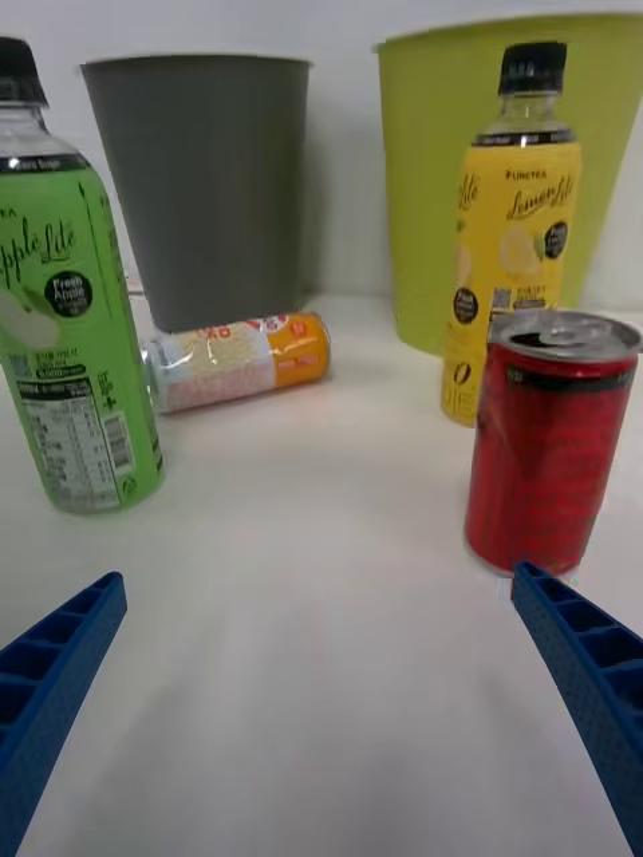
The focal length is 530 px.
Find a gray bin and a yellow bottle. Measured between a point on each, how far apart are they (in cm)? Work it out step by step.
Gray bin: at (208, 176), depth: about 43.5 cm
Yellow bottle: at (516, 256), depth: about 28.1 cm
Gap in the image plane: about 23.1 cm
Depth gap = 43.5 - 28.1 = 15.4 cm
Total distance = sqrt(gap in the image plane^2 + depth gap^2) = sqrt(23.1^2 + 15.4^2) = 27.8 cm
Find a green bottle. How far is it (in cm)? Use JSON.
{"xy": [74, 336], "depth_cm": 22.8}
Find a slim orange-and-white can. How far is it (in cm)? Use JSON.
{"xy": [240, 359], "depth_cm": 36.5}
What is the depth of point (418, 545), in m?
0.248
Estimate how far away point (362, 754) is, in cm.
16.5
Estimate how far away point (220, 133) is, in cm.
41.8
